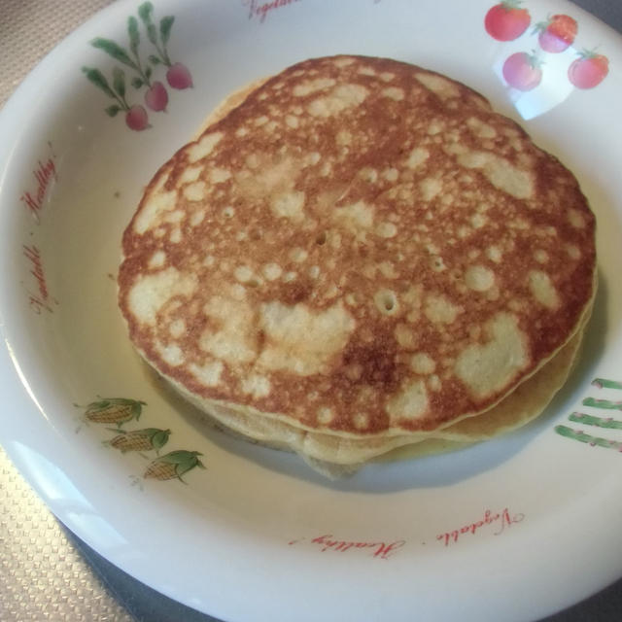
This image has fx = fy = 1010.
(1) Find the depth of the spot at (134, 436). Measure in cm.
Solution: 28.0 centimetres.
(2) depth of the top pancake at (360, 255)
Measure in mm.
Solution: 285 millimetres.
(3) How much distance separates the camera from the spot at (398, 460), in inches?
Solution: 11.2 inches.
